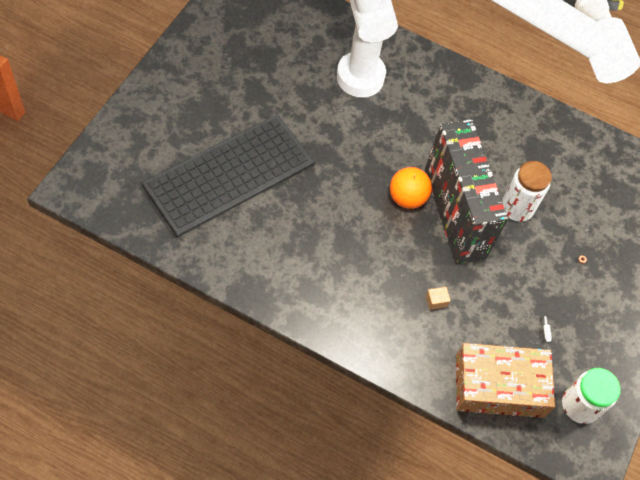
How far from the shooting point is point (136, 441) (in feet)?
6.986

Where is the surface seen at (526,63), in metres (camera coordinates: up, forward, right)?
(0.521, 2.746, 0.610)

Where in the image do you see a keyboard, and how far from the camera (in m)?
(227,175), 1.736 m

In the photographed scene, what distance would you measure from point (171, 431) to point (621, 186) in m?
1.130

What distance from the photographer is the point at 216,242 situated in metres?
1.687

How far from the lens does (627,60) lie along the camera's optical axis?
1.527 meters

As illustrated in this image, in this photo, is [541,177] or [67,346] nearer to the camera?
[541,177]

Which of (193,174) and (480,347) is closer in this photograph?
(480,347)

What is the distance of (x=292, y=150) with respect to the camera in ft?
5.815

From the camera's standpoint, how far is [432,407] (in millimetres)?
1577

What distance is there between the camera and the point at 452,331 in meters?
1.646

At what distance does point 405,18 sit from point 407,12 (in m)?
0.025

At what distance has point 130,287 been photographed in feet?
7.561

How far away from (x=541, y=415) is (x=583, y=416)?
69 mm

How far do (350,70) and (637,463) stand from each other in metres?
1.169

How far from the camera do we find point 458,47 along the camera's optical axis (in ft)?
9.029

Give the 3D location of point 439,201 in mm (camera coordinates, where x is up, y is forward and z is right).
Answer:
(72, 1738, 223)

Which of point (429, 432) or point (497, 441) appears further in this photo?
point (429, 432)
